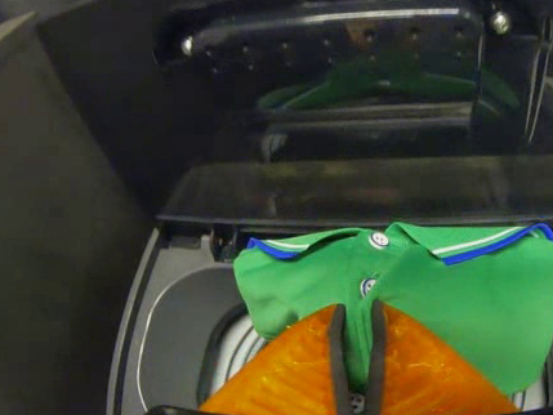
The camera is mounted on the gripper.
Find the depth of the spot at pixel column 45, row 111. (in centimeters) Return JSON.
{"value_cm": 27.0}

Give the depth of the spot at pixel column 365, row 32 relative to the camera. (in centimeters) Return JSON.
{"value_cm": 16.9}

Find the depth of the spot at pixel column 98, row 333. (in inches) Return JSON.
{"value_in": 12.0}

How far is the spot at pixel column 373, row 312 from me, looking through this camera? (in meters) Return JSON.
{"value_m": 0.139}

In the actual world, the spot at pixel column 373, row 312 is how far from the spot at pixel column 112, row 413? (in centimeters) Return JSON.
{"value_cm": 24.3}

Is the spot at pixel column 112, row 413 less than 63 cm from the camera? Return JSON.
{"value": true}

